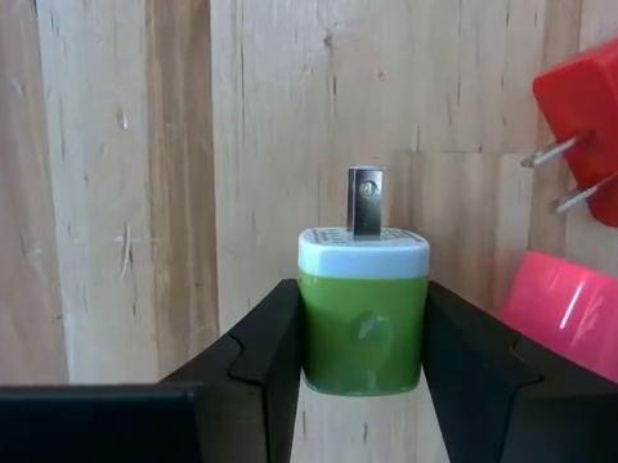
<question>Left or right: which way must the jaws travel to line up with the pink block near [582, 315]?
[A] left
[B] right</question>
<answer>[B]</answer>
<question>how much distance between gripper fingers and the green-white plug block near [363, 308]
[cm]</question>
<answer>2.5 centimeters</answer>
